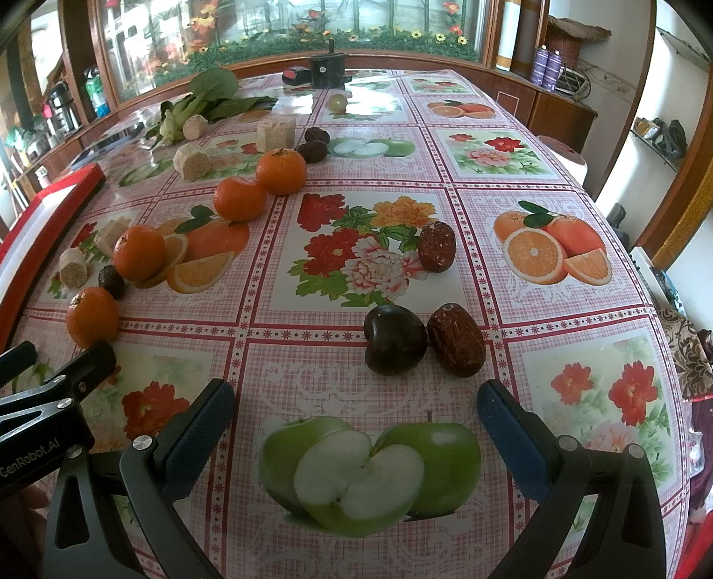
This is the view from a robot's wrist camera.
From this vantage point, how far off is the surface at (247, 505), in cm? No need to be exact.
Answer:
8 centimetres
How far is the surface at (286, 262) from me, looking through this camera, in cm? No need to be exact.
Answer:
15 centimetres
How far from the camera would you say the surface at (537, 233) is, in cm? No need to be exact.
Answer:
16 centimetres
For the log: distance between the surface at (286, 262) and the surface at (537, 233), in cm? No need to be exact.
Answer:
16 centimetres
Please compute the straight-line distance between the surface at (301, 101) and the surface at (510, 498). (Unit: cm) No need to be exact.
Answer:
45 centimetres
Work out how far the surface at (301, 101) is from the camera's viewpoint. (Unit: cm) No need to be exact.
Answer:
34 centimetres
